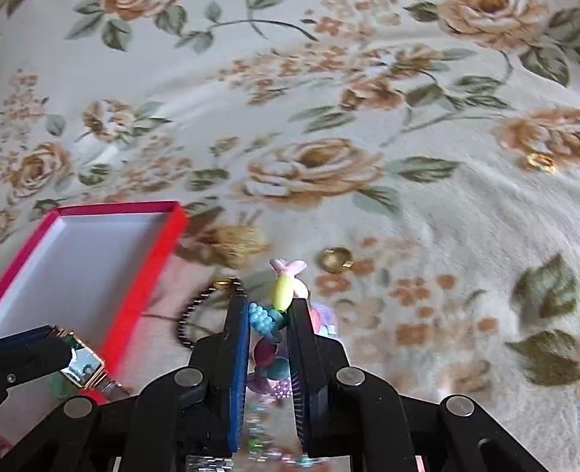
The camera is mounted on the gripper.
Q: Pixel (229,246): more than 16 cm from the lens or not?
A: Yes
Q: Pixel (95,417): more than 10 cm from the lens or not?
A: No
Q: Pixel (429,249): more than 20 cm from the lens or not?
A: Yes
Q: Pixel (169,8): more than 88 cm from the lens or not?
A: No
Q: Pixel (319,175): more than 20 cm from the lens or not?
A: Yes
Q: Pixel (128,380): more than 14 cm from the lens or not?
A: Yes
